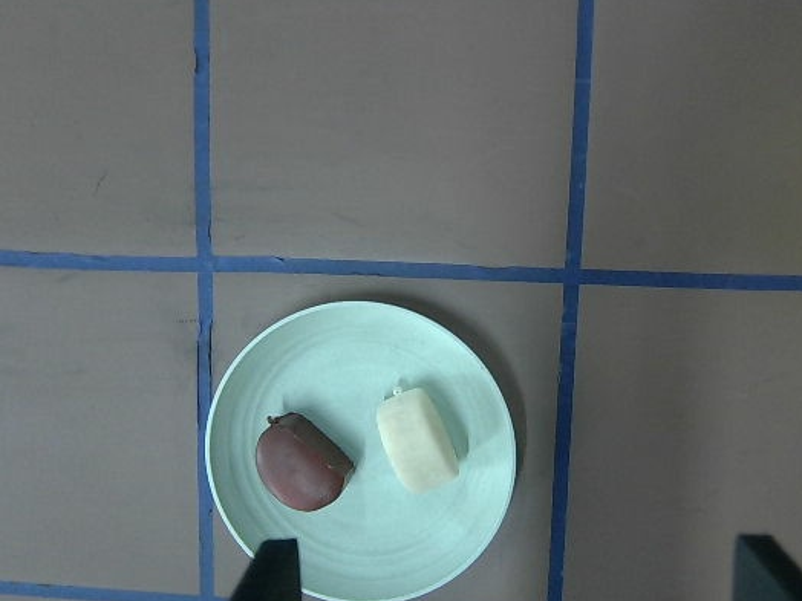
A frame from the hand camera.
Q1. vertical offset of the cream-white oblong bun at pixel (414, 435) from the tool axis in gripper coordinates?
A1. 2.1 inches down

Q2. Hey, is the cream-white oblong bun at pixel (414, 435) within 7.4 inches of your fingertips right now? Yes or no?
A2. No

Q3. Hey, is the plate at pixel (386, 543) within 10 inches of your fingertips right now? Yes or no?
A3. No

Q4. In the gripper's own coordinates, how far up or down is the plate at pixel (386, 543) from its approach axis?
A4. 5.6 inches down

